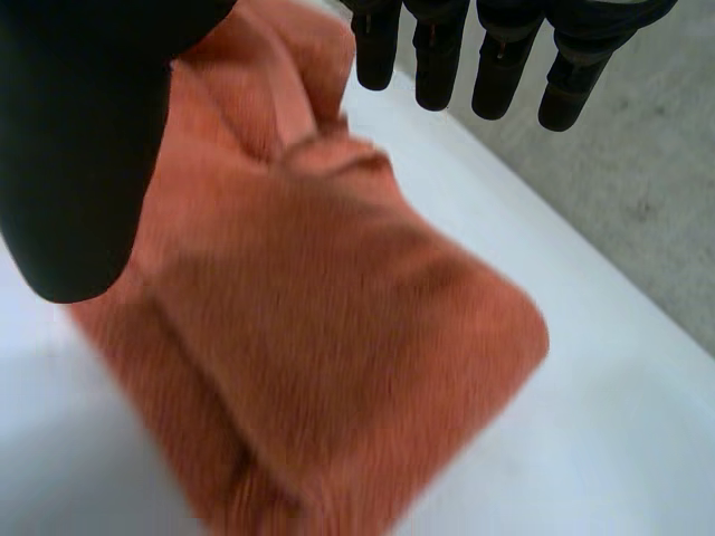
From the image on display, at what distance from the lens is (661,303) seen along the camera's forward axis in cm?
55.6

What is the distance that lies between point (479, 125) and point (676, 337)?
384 millimetres

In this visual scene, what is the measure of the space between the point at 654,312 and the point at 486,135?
33.0cm

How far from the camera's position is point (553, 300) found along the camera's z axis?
0.37m

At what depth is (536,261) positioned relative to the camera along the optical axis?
41.4cm

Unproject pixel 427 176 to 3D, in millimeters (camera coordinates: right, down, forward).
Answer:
(69, -82, 411)

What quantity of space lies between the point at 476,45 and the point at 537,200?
0.833 ft

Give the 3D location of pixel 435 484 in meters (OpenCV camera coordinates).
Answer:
(0.032, 0.086, 0.172)

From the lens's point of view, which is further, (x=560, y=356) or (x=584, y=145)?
(x=584, y=145)

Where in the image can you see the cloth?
(325,336)

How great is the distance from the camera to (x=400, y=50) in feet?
2.39

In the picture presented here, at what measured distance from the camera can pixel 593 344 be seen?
1.150 ft

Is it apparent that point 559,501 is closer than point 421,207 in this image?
Yes

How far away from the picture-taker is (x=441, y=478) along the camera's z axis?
0.18 meters

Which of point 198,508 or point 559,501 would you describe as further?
point 559,501

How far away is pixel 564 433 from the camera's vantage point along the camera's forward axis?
0.24m

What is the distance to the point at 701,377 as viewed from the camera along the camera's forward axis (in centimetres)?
44.6

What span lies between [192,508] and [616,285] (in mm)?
528
